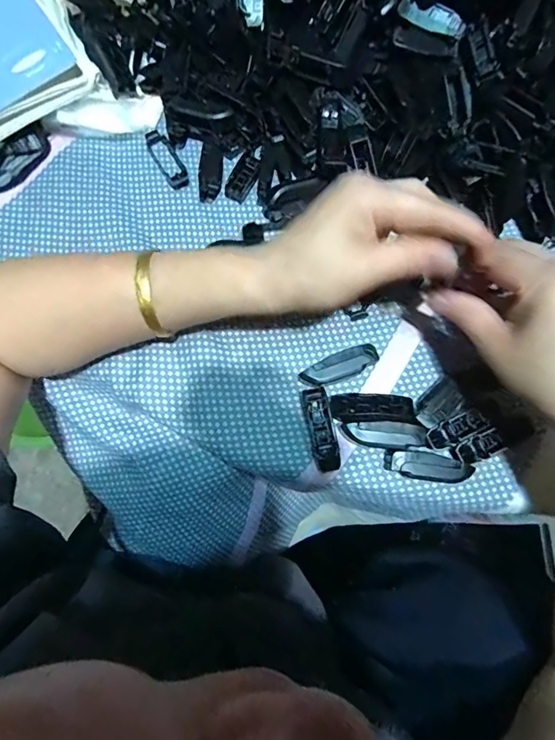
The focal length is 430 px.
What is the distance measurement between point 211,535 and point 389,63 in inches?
15.95

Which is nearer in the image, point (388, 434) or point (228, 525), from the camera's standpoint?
point (388, 434)

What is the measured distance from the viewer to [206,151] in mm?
339

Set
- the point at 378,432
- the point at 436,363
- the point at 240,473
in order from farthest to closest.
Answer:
the point at 240,473 → the point at 436,363 → the point at 378,432

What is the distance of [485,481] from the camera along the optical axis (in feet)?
0.972

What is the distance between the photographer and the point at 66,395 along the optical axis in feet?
1.094

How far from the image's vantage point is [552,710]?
25.3 cm

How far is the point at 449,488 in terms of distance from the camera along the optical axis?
0.295 m

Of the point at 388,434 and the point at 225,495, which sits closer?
the point at 388,434

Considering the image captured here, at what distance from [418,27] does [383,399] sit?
0.870 feet

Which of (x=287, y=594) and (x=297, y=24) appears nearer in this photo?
(x=297, y=24)

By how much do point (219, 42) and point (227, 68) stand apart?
1.7cm

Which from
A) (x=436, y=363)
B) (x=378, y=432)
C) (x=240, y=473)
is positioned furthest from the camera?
(x=240, y=473)

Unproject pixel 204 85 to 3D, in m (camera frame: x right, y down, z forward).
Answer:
(-0.057, -0.222, 0.338)

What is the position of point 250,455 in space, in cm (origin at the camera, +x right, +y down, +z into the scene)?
(-2.1, 6.8, 34.4)

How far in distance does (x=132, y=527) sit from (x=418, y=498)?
0.245m

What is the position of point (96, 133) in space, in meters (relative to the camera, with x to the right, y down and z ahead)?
(-0.147, -0.192, 0.353)

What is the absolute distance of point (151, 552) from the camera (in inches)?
15.15

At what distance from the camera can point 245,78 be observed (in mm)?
336

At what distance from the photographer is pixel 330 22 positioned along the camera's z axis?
31.6 cm

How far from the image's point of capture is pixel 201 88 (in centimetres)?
33.8

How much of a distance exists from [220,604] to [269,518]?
8.5cm

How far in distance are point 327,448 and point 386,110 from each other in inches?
9.86
